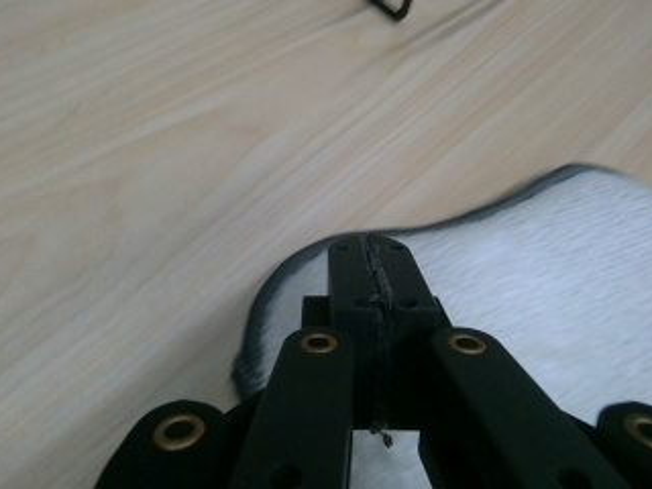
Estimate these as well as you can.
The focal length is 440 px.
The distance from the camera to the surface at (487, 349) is 0.070 metres.
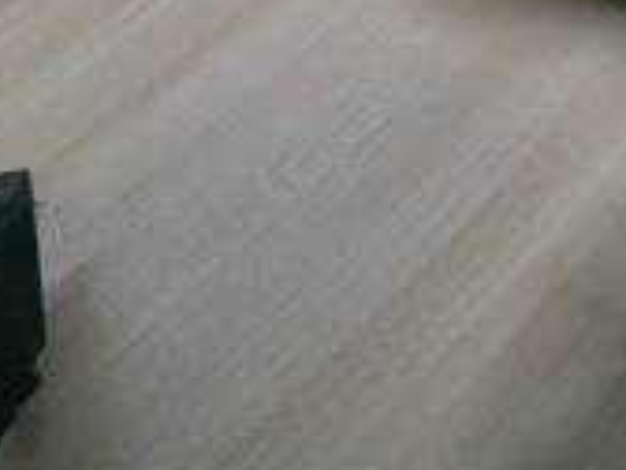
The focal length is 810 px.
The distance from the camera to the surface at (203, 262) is 0.108 metres.
